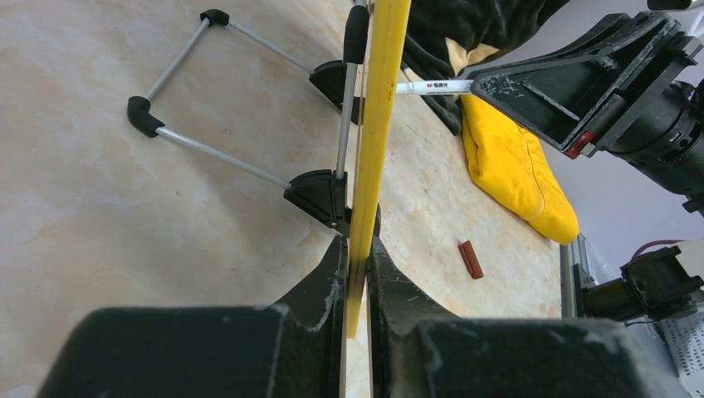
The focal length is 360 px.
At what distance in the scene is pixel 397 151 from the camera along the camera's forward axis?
0.41m

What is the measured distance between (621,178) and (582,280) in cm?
28.5

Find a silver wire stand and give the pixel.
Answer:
(232, 162)

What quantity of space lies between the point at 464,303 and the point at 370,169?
11.25 inches

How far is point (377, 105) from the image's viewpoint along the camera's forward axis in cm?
7.9

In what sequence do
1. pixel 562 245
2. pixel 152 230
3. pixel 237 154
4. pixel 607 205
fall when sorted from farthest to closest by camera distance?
pixel 607 205 > pixel 562 245 > pixel 237 154 > pixel 152 230

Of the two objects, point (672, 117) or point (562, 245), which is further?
point (562, 245)

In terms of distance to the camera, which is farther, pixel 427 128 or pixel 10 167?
pixel 427 128

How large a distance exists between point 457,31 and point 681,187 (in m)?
0.39

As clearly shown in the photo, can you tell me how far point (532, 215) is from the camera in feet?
1.88

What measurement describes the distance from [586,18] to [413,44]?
394 millimetres

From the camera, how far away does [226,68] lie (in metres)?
0.28

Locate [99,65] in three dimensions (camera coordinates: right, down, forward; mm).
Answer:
(-148, -77, 202)

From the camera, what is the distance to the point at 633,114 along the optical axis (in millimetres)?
237

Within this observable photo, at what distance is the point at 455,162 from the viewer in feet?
1.69

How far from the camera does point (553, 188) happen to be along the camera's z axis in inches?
25.49

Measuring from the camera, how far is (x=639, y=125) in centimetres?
25.2

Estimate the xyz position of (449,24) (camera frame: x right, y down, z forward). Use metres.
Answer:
(0.142, -0.270, 0.551)
